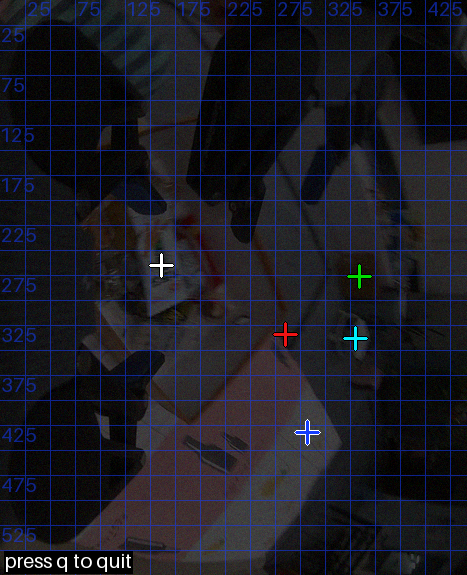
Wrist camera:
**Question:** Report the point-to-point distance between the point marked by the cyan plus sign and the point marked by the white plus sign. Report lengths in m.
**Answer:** 1.47

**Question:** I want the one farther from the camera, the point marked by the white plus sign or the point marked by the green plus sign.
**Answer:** point marked by the green plus sign

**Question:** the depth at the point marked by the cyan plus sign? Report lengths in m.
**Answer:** 1.46

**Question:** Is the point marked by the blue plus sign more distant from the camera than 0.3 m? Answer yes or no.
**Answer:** Yes

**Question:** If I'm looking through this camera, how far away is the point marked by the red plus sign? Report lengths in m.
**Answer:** 1.25

